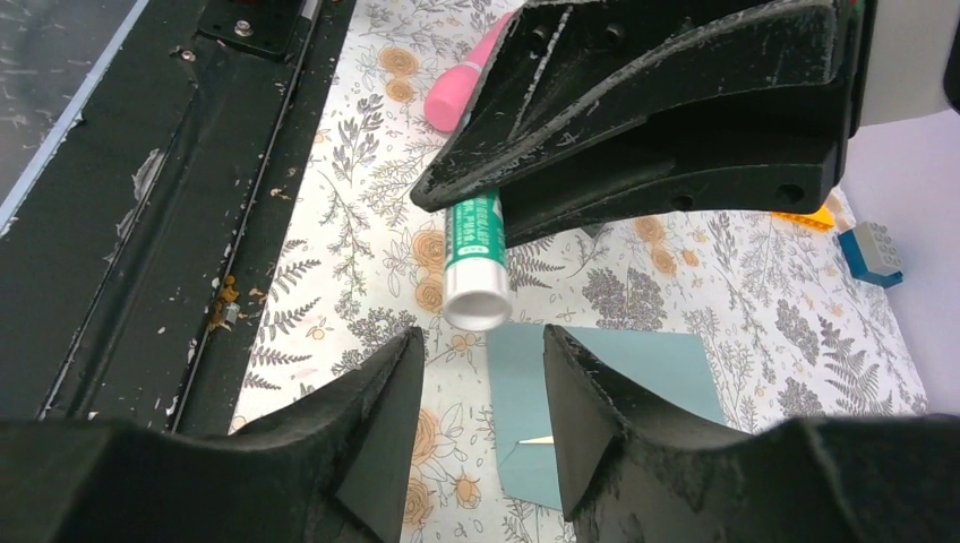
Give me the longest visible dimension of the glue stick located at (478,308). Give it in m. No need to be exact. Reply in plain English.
I'd put the glue stick located at (478,308) at 0.04 meters.
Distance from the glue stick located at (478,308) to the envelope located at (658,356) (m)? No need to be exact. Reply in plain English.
Looks like 0.34 meters.
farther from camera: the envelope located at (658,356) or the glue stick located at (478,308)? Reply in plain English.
It would be the envelope.
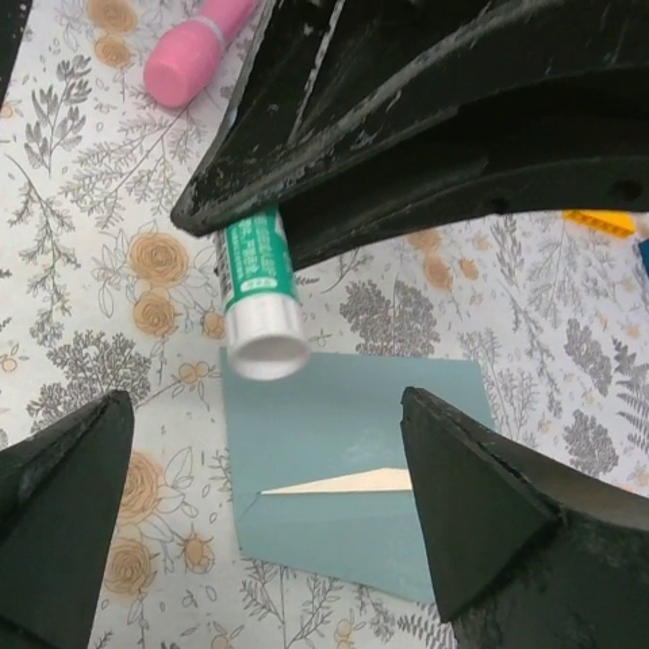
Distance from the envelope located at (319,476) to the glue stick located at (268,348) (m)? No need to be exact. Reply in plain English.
Looks like 0.25 meters.
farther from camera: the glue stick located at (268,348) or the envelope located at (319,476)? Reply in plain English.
It would be the envelope.
